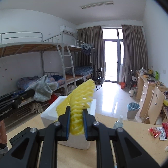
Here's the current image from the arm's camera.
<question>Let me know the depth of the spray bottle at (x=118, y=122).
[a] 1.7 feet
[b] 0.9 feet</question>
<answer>[b]</answer>
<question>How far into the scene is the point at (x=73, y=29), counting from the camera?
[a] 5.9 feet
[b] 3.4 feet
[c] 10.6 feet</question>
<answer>[c]</answer>
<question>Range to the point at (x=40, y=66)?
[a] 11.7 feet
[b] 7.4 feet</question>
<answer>[b]</answer>
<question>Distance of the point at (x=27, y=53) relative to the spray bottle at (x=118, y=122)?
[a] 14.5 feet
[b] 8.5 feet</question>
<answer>[b]</answer>
